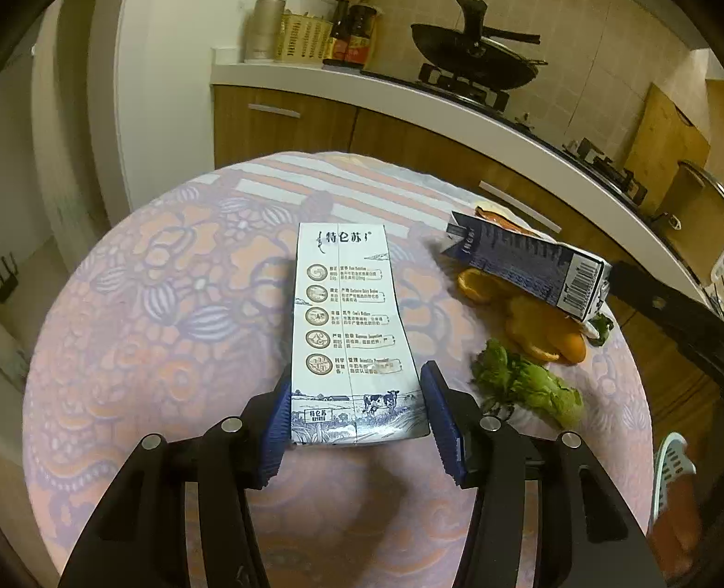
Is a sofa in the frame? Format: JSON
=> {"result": false}
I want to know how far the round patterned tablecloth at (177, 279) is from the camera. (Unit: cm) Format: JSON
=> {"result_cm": 16.3}
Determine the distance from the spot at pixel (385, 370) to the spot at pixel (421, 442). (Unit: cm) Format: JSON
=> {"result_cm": 5.4}
